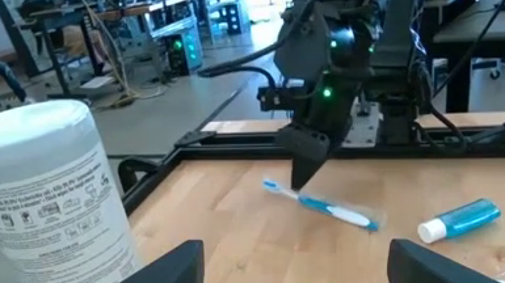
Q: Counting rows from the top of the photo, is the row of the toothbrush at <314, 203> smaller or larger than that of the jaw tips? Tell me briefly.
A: The row number is smaller for the toothbrush at <314, 203>.
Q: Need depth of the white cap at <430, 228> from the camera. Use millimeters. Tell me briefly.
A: Roughly 449 millimetres.
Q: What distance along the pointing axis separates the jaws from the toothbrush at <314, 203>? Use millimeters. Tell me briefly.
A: The toothbrush at <314, 203>: 408 millimetres.
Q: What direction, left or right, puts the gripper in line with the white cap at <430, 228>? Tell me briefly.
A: Right, judging by the image.
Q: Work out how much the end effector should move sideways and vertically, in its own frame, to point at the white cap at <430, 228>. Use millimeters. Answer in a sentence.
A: It's 175 millimetres right and 147 millimetres down in the gripper's frame.
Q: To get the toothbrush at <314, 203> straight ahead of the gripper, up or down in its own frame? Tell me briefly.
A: The gripper should go down.
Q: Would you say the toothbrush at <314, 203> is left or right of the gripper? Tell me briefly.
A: Right, I think.
